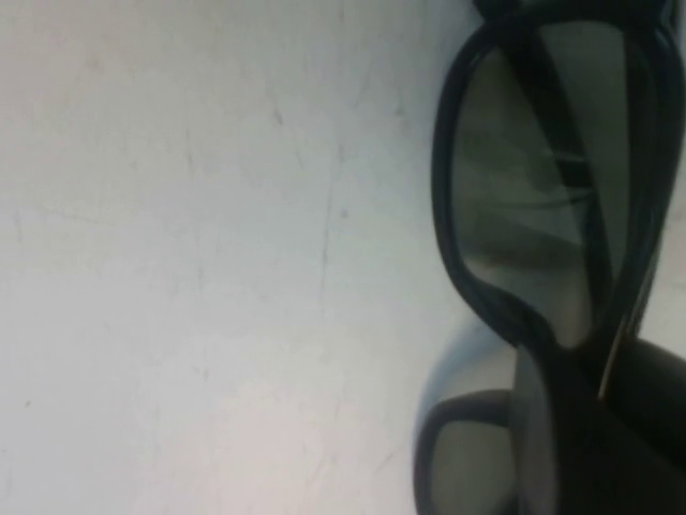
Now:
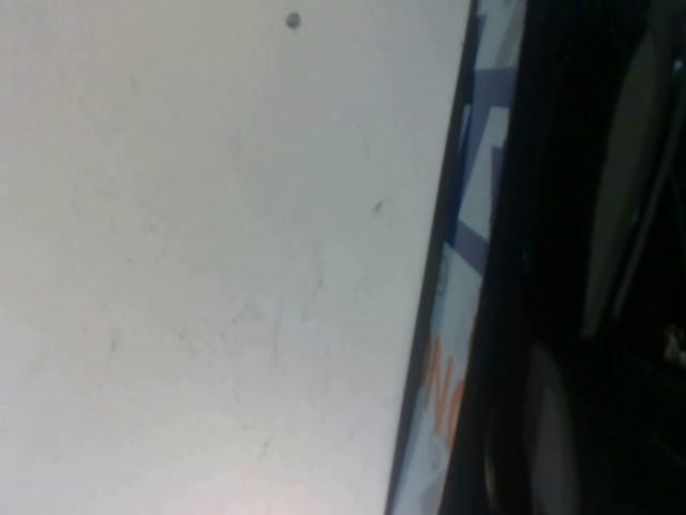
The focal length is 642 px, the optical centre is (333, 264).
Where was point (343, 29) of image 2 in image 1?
out of view
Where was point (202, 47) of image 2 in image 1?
out of view
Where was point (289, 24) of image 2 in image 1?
out of view
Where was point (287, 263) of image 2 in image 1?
out of view
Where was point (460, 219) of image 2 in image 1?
out of view
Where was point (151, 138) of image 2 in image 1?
out of view
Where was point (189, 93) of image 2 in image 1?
out of view
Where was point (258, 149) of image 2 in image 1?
out of view
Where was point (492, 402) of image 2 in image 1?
out of view
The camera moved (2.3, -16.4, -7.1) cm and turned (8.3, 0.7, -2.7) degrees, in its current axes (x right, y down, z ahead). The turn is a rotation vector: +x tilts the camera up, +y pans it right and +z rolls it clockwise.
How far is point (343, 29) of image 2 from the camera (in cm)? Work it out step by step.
Match in image 1: out of view, so can't triangulate
Depth ≈ 14.9 cm
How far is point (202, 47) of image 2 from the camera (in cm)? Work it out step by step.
Match in image 1: out of view, so can't triangulate
Depth ≈ 14.8 cm
